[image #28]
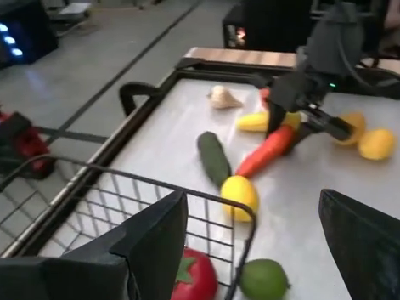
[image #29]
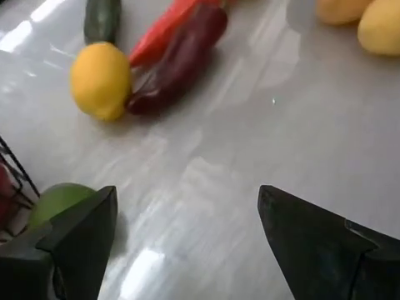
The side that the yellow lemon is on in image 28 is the right.
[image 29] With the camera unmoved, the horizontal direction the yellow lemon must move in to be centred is right.
